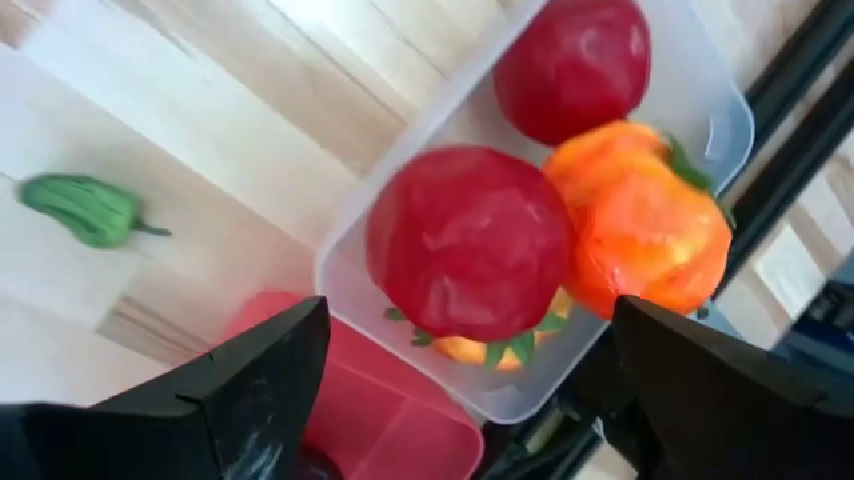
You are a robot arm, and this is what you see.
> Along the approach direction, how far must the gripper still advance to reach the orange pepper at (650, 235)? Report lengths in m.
0.039 m
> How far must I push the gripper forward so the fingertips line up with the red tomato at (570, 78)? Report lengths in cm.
8.8 cm
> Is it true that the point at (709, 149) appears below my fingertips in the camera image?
No
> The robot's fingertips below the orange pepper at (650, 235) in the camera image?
Yes
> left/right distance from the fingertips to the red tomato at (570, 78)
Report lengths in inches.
1.7 in right
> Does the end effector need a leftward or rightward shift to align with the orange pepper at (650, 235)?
Right
